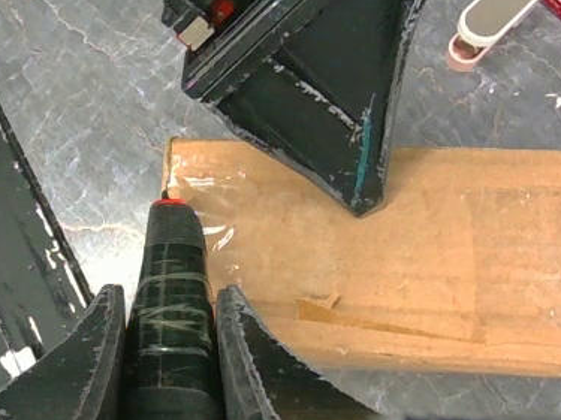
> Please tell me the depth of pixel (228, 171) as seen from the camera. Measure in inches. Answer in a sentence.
The z-distance from the camera to pixel (228, 171) is 10.0in.
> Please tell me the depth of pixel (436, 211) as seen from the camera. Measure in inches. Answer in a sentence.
The z-distance from the camera to pixel (436, 211) is 9.8in.
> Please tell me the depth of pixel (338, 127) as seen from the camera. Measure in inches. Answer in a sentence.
The z-distance from the camera to pixel (338, 127) is 8.4in.
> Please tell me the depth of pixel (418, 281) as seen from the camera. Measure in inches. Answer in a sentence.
The z-distance from the camera to pixel (418, 281) is 9.8in.
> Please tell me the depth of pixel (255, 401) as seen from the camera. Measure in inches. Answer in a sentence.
The z-distance from the camera to pixel (255, 401) is 3.2in.
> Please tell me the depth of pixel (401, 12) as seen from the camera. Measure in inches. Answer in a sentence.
The z-distance from the camera to pixel (401, 12) is 7.5in.
